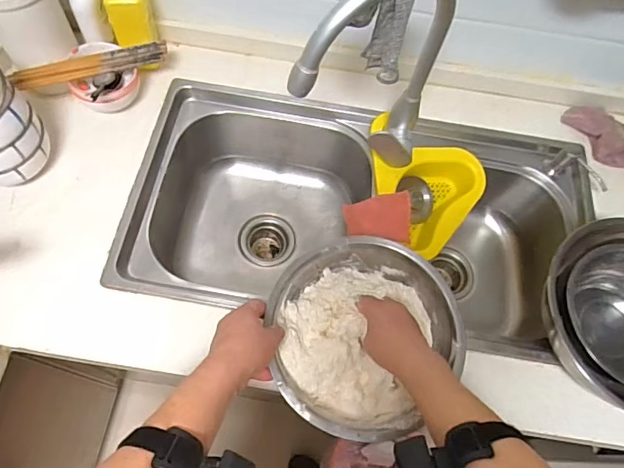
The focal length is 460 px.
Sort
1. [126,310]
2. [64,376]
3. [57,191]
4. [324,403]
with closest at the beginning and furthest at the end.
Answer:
[324,403]
[126,310]
[57,191]
[64,376]

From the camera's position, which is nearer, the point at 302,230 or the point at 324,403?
the point at 324,403

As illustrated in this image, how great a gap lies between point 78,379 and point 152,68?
82.7cm

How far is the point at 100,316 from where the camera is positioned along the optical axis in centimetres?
63.8

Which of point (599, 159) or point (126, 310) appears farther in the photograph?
point (599, 159)

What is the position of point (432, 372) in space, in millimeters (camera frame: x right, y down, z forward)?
(124, 143, 484)

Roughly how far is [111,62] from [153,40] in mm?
94

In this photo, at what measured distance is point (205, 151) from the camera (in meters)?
0.888

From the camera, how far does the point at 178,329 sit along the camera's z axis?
2.141 feet

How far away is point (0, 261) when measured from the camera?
0.653 metres

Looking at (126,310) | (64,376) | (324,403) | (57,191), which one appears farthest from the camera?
(64,376)

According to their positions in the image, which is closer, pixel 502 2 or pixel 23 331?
pixel 23 331

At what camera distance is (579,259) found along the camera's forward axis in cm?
65.1

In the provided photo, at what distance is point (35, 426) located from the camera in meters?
1.124

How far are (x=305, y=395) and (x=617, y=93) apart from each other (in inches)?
30.08

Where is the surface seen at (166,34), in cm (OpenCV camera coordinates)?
(-27.0, -36.8, 83.1)

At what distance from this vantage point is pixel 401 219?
75.5cm

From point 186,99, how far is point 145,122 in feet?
0.287

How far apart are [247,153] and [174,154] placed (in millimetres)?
183

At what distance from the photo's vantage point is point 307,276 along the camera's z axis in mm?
654

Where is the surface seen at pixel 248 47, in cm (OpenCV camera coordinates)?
(-12.3, -35.5, 86.4)

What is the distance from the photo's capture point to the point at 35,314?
631 mm

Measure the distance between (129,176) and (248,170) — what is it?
0.889 feet
